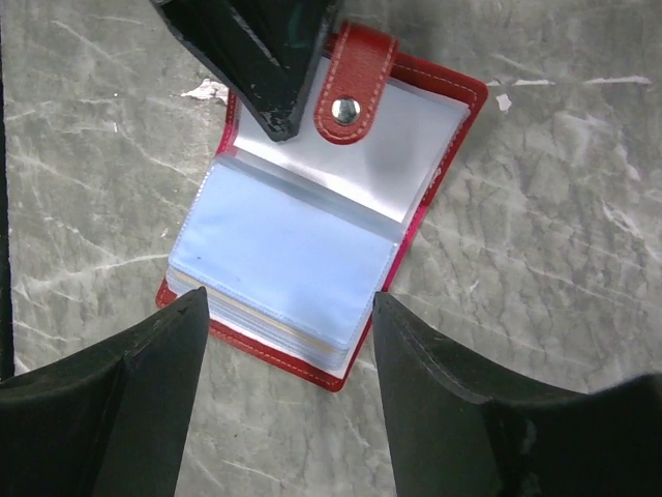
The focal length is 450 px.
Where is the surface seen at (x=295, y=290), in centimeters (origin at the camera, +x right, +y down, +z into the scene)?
(-1.7, 1.9, 20.4)

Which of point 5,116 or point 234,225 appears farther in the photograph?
point 5,116

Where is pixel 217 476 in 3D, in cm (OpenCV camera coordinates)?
(-6.0, 12.1, 23.4)

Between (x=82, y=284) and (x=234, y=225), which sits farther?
(x=82, y=284)

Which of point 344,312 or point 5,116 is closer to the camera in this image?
point 344,312

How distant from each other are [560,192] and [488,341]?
7.7cm

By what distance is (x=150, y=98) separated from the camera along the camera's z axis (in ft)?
0.728

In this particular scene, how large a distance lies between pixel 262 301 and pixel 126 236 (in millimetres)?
84

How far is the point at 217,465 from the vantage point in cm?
23.4

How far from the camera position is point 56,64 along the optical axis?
0.224 metres

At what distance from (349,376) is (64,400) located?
17.7 cm

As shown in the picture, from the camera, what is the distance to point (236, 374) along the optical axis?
0.229 metres

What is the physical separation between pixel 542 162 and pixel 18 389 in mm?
215

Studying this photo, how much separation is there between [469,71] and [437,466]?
0.608 ft

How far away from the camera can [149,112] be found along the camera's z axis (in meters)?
0.222

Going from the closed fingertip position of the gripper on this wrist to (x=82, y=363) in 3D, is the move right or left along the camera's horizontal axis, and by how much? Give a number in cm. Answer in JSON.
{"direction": "left", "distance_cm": 3.3}

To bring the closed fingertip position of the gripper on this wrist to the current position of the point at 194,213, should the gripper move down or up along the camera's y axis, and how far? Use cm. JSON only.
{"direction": "up", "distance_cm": 3.4}

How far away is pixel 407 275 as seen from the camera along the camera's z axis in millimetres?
220

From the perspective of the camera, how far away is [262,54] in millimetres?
165

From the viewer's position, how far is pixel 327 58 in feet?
0.559

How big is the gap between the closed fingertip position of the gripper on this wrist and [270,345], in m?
0.075

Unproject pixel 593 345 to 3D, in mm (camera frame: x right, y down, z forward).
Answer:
(123, 45, 217)

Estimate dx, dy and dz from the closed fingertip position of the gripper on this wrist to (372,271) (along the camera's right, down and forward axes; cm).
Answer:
(3.3, -0.7, 5.6)

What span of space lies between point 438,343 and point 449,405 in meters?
0.030

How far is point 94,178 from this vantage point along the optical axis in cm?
22.7
